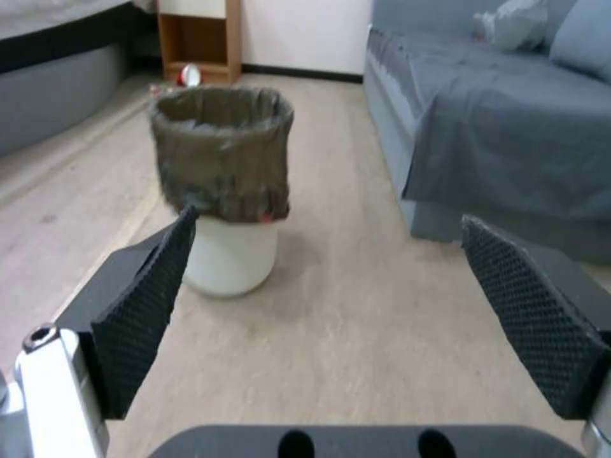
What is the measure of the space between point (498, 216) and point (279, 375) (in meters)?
0.57

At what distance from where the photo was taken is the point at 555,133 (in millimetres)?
627

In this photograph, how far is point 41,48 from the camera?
1.02 meters

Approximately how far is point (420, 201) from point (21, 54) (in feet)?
4.03

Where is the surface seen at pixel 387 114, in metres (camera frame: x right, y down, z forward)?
(0.285, -0.301, 1.101)

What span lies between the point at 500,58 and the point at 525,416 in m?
0.91

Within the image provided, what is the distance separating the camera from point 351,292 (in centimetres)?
63.5

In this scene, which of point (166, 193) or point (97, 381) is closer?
point (97, 381)

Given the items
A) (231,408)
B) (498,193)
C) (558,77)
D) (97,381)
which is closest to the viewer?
(97,381)

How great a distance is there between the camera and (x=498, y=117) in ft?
2.06

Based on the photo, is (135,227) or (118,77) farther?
(118,77)

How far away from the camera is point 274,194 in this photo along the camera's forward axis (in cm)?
53.5

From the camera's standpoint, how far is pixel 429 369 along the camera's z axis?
511mm

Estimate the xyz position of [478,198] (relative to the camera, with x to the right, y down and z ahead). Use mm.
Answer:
(383, -49, 688)

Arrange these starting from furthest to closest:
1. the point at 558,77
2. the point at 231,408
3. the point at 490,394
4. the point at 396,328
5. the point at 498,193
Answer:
the point at 558,77, the point at 498,193, the point at 396,328, the point at 490,394, the point at 231,408

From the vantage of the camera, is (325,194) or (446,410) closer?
(446,410)

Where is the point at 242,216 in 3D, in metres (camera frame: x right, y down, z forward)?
(-0.108, -0.014, 0.517)

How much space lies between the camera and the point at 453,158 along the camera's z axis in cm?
65.6

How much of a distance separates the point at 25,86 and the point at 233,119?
2.673ft

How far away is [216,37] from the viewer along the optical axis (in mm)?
1805

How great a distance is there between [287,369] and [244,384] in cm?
6.9

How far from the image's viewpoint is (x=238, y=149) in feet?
1.58

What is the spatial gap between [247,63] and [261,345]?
1761 millimetres
